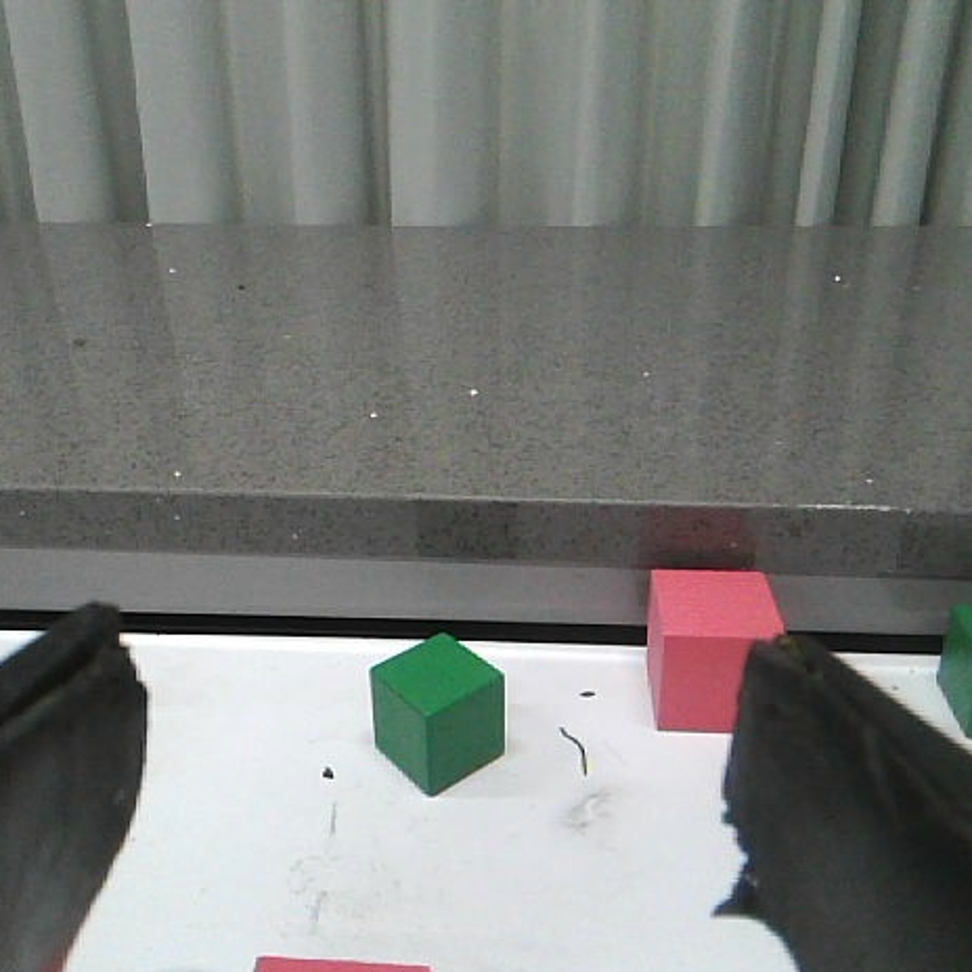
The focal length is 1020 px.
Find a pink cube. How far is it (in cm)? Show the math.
Pixel: (709, 612)
Opposite edges: (715, 570), (715, 730)
Span in pixels = 730 − 570 = 160 px
Real span ≈ 8.2 cm
Distance from the camera = focal length × real span ÷ span in pixels = 1020 × 8.2 ÷ 160 = 52.3 cm
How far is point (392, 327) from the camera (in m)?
0.828
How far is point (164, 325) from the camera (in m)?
0.838
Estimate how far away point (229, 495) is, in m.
0.574
